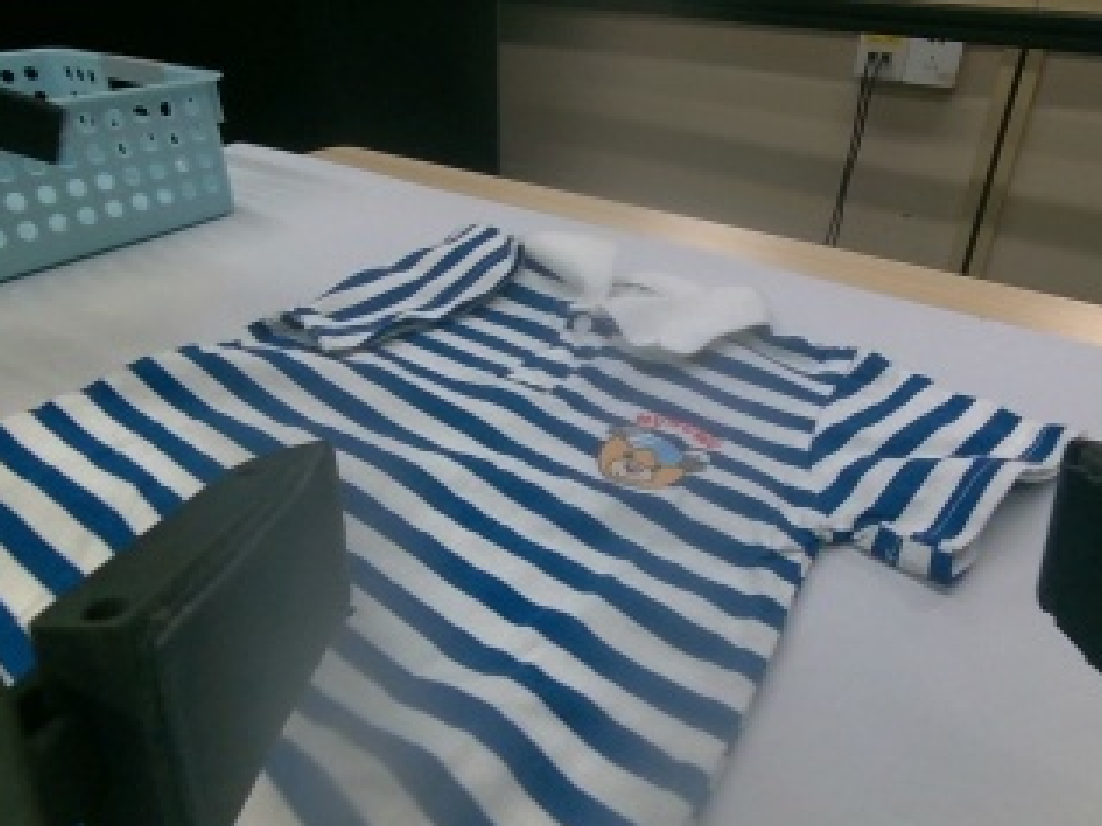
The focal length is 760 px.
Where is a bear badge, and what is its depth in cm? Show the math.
Position in the image: (648, 456)
Edge pixels: (599, 451), (700, 466)
Size in the image = sqrt((700 - 599)**2 + (466 - 451)**2) = 102 px
Physical size ~ 3.6 cm
Distance = focal length * physical size / size in the image = 760 * 3.6 / 102 = 26.8 cm
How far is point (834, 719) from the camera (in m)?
0.187
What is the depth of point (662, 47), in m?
1.461
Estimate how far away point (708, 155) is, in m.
1.511
